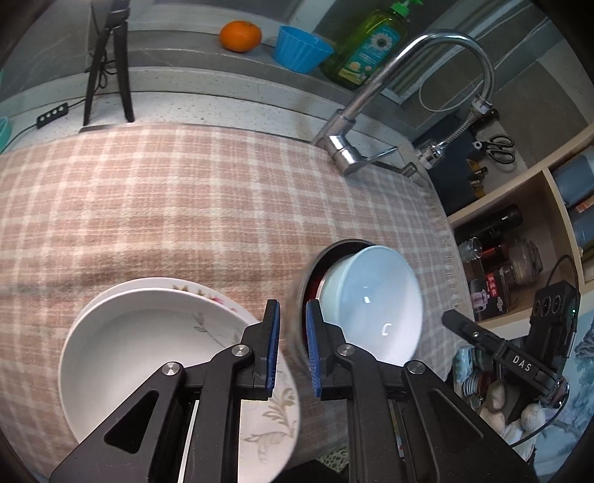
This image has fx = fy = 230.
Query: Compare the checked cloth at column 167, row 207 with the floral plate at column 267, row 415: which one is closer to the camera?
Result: The floral plate.
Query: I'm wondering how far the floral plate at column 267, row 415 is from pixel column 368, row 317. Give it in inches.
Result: 4.6 inches.
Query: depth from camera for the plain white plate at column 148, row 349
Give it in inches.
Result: 5.4 inches.
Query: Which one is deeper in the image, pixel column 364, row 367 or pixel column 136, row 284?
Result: Pixel column 136, row 284.
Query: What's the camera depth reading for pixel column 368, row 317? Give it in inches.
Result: 6.9 inches.
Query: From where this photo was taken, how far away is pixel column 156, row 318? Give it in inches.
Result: 5.4 inches.
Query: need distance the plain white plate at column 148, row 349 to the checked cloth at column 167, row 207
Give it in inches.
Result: 5.4 inches.
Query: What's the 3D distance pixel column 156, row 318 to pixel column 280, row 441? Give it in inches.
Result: 5.2 inches.
